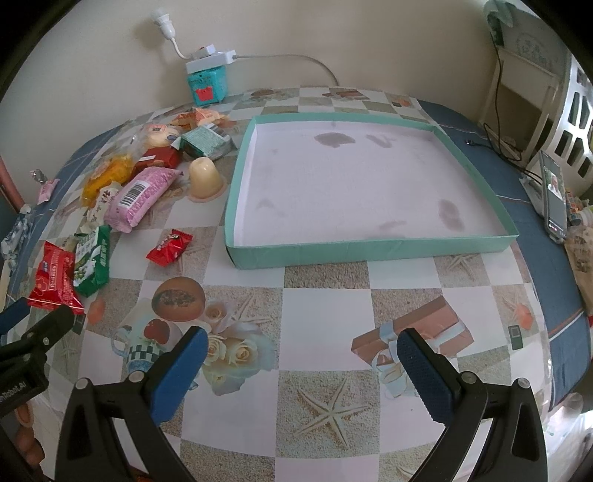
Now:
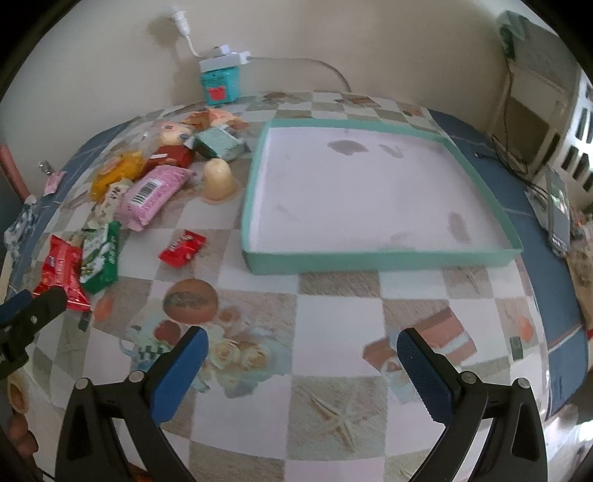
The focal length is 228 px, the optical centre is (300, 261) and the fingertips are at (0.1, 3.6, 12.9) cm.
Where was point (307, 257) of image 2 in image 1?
[292, 250]
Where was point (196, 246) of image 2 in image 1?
[183, 245]
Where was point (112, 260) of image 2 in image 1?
[103, 263]
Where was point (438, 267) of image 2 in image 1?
[430, 256]
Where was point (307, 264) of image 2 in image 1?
[293, 257]
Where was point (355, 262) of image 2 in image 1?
[342, 253]
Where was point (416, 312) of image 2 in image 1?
[407, 302]
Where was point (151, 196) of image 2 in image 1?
[138, 197]
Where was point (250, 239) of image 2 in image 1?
[235, 235]
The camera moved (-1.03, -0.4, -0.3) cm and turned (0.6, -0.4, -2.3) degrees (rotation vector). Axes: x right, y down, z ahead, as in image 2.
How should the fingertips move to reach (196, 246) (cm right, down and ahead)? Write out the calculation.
In image 1: (183, 245)
Lens distortion: too large to triangulate
Estimated depth ~ 19.0 cm
Right of the camera ~ -9.3 cm
Down from the camera ~ -1.3 cm
From the fingertips = (right, down, depth) - fingertips = (-9.3, -1.3, 19.0) - (0.1, 3.6, 12.9) = (-9.4, -4.9, 6.1) cm
Would the fingertips close on that exact spot? no
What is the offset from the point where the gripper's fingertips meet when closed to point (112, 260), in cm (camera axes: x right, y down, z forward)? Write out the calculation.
In image 1: (103, 263)
Lens distortion: too large to triangulate
Estimated depth ~ 17.6 cm
Right of the camera ~ -19.5 cm
Down from the camera ~ -0.1 cm
From the fingertips = (right, down, depth) - fingertips = (-19.5, -0.1, 17.6) - (0.1, 3.6, 12.9) = (-19.6, -3.7, 4.7) cm
Would the fingertips close on that exact spot? no
